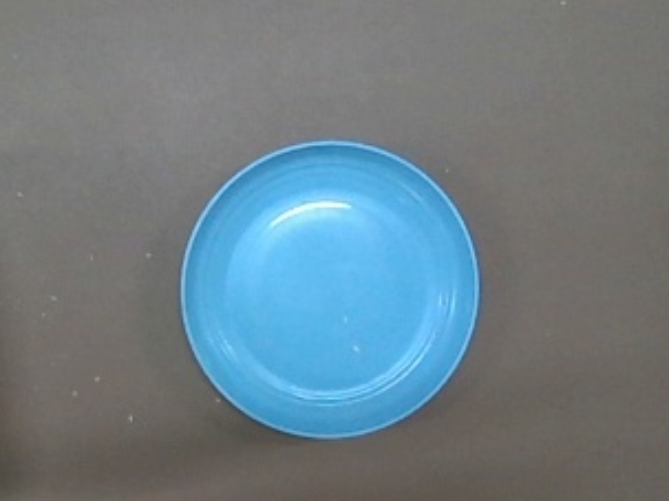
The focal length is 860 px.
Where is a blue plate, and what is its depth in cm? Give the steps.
Location: (332, 285)
Edges: (182, 290), (478, 290)
Apparent span = 478 - 182 = 296 px
Real span ~ 19.8 cm
Depth = focal length * real span / apparent span = 860 * 19.8 / 296 = 57.5 cm
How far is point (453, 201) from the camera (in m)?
0.586
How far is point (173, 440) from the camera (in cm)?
60.6
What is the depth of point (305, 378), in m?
0.590
